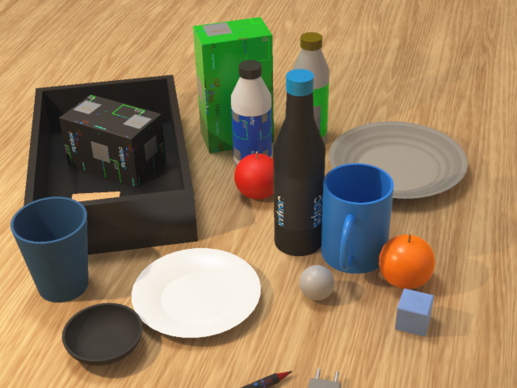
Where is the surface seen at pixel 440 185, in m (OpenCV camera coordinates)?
(0.240, -0.011, 1.084)

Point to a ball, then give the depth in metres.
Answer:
(317, 282), 0.911 metres

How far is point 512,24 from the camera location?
1499 millimetres

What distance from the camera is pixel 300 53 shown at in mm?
1119

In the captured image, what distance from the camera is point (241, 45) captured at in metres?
1.09

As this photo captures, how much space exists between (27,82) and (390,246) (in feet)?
2.40

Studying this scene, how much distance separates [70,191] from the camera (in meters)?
1.11

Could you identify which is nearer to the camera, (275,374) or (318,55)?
(275,374)

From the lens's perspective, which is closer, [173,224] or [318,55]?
[173,224]

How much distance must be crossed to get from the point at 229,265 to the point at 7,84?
1.988 ft

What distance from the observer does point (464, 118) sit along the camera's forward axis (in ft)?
4.08

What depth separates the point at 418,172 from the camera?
1.13m

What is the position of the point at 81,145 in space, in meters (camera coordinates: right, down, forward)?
(-0.241, -0.067, 1.121)

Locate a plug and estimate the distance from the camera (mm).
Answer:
[324, 383], 817 mm

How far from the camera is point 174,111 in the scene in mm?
1134

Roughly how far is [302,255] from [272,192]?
11.5 centimetres

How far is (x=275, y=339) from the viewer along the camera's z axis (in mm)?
889

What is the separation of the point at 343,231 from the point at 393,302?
0.10 metres

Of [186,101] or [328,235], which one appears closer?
[328,235]
